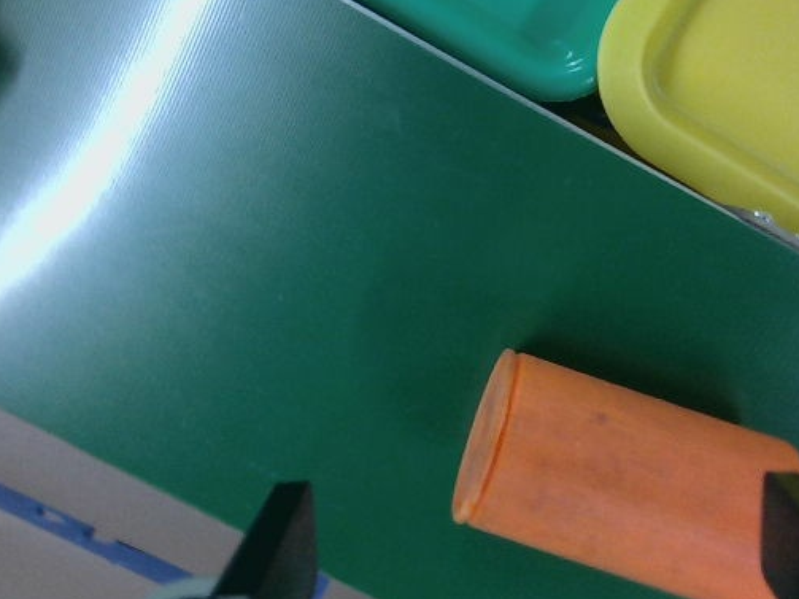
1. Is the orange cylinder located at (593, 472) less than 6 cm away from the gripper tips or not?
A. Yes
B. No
A.
